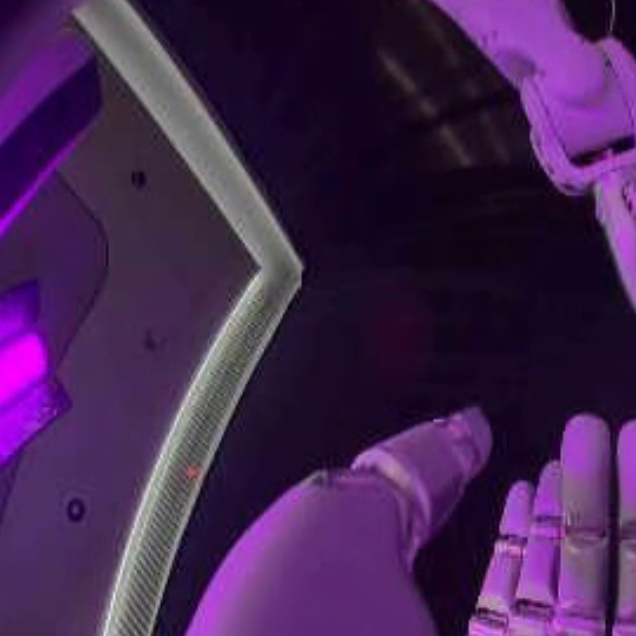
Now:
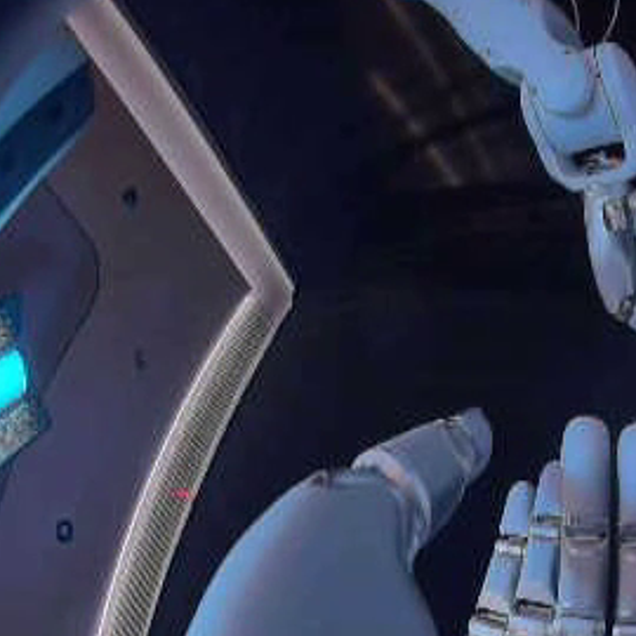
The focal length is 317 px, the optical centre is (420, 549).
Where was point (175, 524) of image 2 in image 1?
[185, 502]
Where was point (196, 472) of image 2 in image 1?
[206, 450]
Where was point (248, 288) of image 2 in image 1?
[257, 267]
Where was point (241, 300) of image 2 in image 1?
[250, 278]
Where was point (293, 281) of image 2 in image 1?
[302, 260]
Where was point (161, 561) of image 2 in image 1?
[171, 539]
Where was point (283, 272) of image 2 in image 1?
[291, 250]
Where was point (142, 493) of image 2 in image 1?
[152, 472]
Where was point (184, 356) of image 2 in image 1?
[193, 336]
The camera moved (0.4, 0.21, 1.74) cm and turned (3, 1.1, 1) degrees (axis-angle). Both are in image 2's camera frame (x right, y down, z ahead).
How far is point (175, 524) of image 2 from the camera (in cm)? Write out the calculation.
Same point in image 1: (185, 502)
Lens distortion: too large to triangulate
Estimated depth ≈ 114.1 cm
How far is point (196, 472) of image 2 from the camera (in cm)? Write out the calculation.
Same point in image 1: (206, 450)
Lens distortion: too large to triangulate
Estimated depth ≈ 119.1 cm
